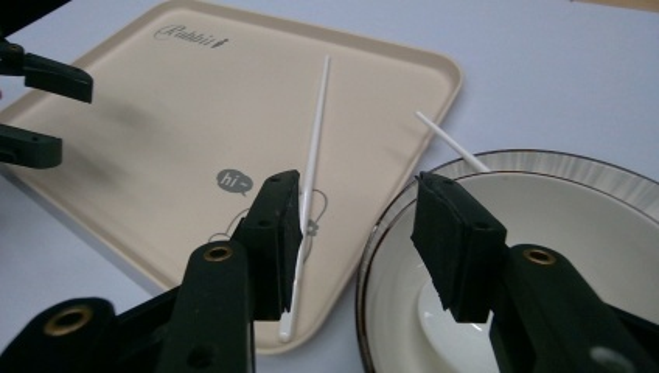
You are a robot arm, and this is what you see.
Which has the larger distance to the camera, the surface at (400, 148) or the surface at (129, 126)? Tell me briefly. The surface at (129, 126), by depth.
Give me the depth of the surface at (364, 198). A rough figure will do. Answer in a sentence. It's 23 cm away.
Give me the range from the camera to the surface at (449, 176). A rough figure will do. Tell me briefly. Approximately 20 cm.
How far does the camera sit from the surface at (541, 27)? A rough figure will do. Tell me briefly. Looks like 31 cm.
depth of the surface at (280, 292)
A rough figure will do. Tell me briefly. Close to 8 cm.
